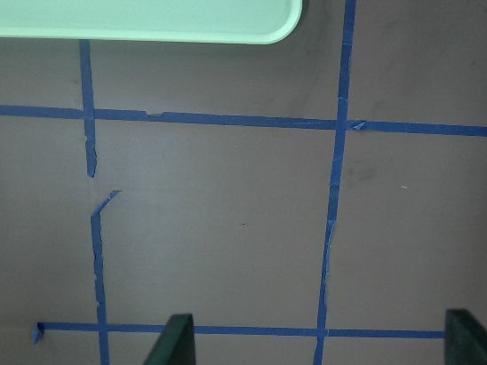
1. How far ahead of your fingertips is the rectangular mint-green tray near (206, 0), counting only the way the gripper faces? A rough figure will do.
around 9 inches
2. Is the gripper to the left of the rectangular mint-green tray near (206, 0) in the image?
no
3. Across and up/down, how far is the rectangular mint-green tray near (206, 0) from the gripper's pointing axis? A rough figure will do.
3 inches left, 7 inches up
